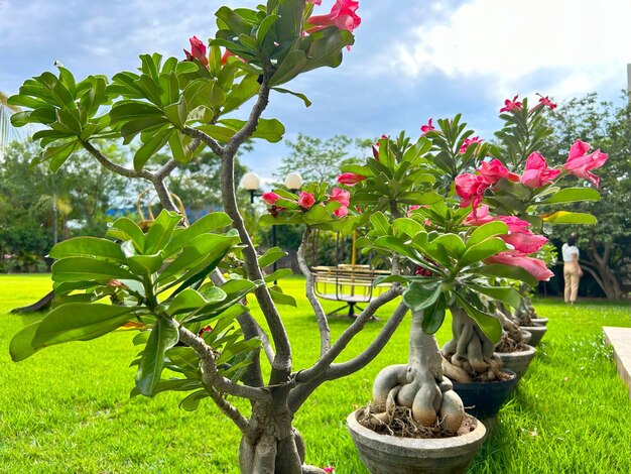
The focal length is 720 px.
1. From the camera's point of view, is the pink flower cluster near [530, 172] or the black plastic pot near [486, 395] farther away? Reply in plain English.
From the camera's viewpoint, the farther of the black plastic pot near [486, 395] and the pink flower cluster near [530, 172] is the black plastic pot.
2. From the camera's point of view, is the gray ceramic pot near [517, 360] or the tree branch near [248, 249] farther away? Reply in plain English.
From the camera's viewpoint, the farther of the tree branch near [248, 249] and the gray ceramic pot near [517, 360] is the gray ceramic pot.
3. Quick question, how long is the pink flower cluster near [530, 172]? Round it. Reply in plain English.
Lengthwise, the pink flower cluster near [530, 172] comes in at around 1 ft.
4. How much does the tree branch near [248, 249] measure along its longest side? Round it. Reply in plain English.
The maximum extent of the tree branch near [248, 249] is roughly 2 ft.
